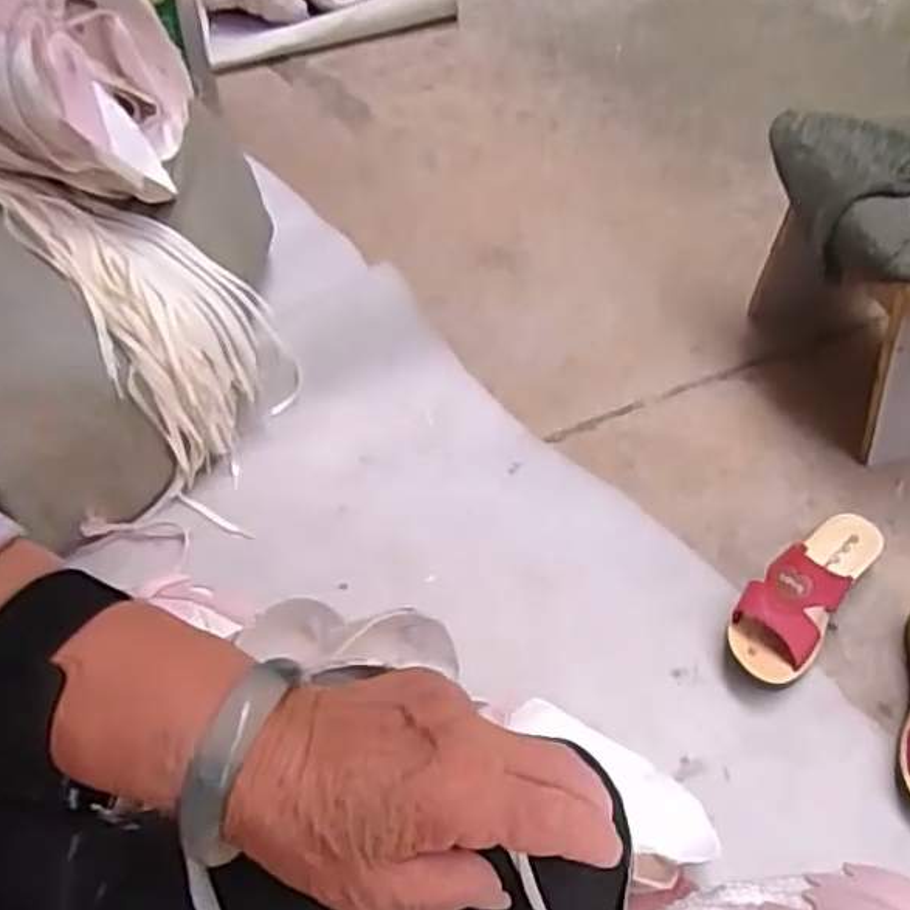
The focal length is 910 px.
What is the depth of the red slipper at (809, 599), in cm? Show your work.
Opposite edges: (853, 514), (751, 679)
Actual size across the line of sight ≈ 19.0 cm
Size in pixels = sqrt((853 - 751)^2 + (679 - 514)^2) = 194 px
Depth = focal length * actual size / size in pixels = 910 * 19.0 / 194 = 89.1 cm
